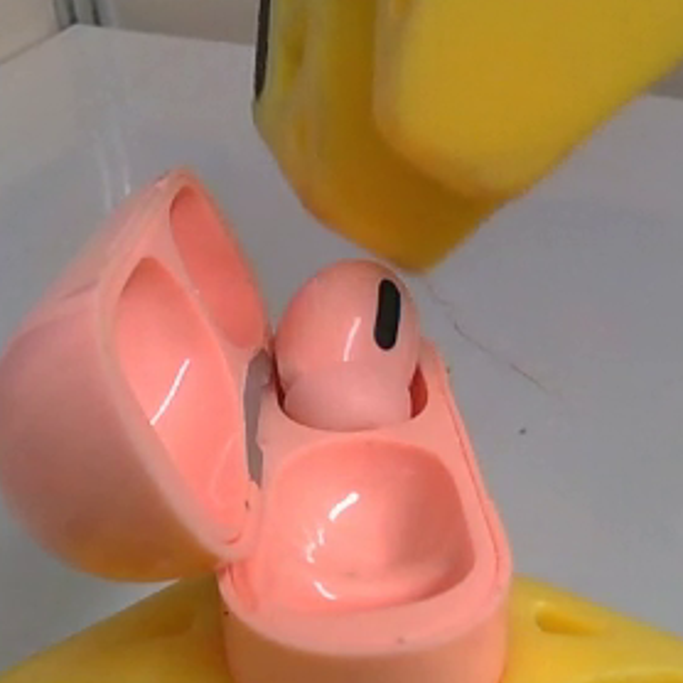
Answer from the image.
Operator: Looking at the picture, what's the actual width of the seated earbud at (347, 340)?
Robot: roughly 1.4 centimetres
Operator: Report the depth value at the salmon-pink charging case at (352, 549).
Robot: roughly 8.0 centimetres
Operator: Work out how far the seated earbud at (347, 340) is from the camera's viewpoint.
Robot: roughly 9.5 centimetres
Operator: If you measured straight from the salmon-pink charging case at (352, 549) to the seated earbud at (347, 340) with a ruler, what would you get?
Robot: roughly 2.2 centimetres
